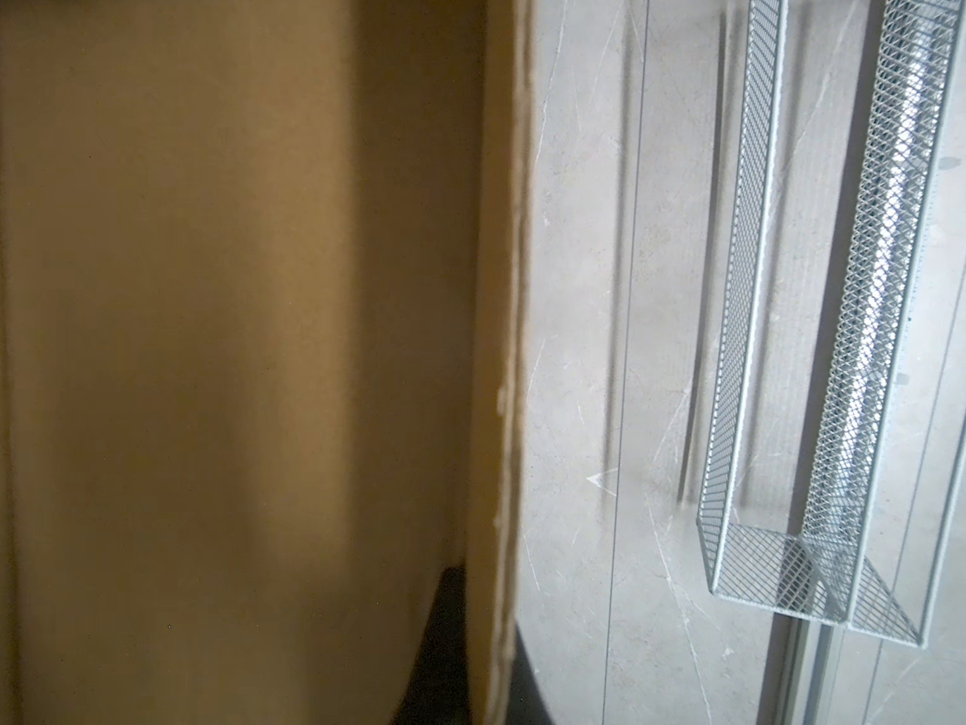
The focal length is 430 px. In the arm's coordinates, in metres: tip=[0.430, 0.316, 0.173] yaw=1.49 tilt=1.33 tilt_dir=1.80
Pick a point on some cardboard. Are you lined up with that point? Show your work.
Cardboard: pixel (161, 314)
Where the gripper would land, going straight down: (33, 510)
Offset right in the picture ≈ 0.003 m
Offset up in the picture ≈ 0.055 m
Picture right, in the arm's axes = (cos(yaw), sin(yaw)) = (cos(1.49), sin(1.49)) = (0.081, 0.997)
Picture up, in the arm's axes = (-sin(yaw), cos(yaw)) = (-0.997, 0.081)
Move = offset right × picture right + offset up × picture up = 0.003 × (0.081, 0.997) + 0.055 × (-0.997, 0.081) = (-0.055, 0.007) m
Target = tip + move = (0.430, 0.316) + (-0.055, 0.007) = (0.375, 0.323) m
Distance to move = √((-0.055)² + 0.007²) = 0.055 m
Lined up (within 0.02 m)? 0.055 ≥ 0.02, so no
